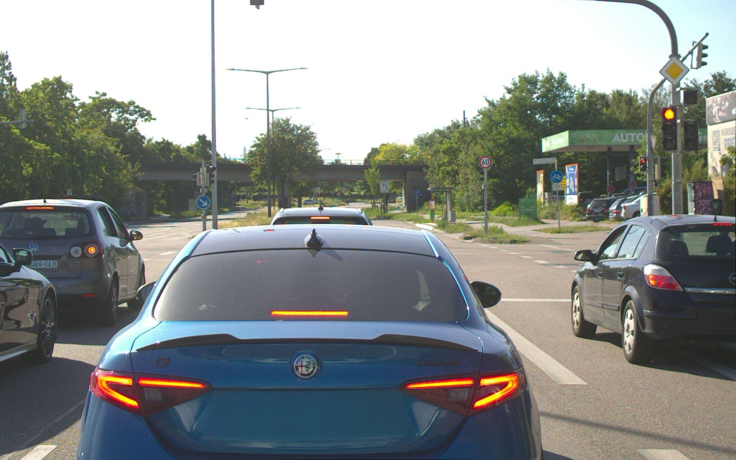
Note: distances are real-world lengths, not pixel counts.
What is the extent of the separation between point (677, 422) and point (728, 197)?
48.3 metres

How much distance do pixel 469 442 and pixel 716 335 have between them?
26.3 ft

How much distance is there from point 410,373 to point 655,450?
4.20m

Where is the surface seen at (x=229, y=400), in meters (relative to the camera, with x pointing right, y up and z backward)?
(-0.47, -0.60, -4.57)

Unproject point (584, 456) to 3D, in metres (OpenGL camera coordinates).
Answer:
(1.34, -1.41, -8.05)

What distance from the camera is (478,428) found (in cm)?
459

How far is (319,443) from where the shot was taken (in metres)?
4.58

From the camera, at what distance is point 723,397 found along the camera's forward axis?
35.2ft

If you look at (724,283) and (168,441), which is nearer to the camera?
(168,441)

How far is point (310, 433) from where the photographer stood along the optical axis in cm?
458

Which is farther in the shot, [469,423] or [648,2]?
[648,2]

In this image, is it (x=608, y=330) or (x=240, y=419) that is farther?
(x=608, y=330)

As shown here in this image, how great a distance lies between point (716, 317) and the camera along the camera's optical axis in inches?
475

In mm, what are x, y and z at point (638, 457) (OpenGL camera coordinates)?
(1661, -1403, -7988)

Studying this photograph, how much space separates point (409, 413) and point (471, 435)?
0.76 feet

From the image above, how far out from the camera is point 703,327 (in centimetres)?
1203

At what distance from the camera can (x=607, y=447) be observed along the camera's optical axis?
8434 millimetres

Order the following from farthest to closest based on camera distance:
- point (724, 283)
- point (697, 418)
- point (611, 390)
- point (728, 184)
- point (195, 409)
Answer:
point (728, 184)
point (724, 283)
point (611, 390)
point (697, 418)
point (195, 409)

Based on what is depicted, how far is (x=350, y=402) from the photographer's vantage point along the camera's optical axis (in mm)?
4556

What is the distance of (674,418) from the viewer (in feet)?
31.7

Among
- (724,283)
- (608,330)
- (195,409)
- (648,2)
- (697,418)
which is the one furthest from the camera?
(648,2)

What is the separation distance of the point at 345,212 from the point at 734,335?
204 inches

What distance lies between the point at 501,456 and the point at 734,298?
8.06 metres
